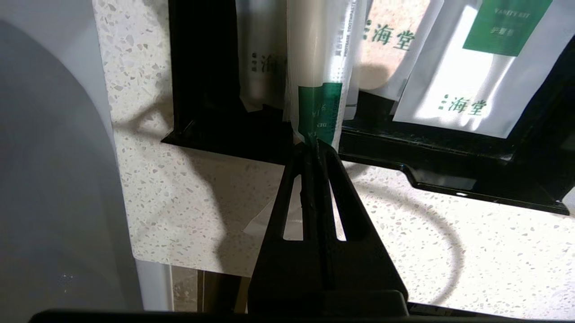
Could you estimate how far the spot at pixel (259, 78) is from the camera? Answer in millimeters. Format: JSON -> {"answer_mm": 144}
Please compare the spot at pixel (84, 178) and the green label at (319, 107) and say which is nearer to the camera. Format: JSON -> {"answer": "green label at (319, 107)"}
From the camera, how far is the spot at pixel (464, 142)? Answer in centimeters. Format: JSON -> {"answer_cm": 17.2}
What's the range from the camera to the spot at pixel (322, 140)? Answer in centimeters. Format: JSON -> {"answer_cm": 13.6}
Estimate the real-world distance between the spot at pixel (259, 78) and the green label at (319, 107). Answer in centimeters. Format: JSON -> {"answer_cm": 3.6}
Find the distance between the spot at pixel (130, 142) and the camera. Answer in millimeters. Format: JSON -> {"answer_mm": 207}
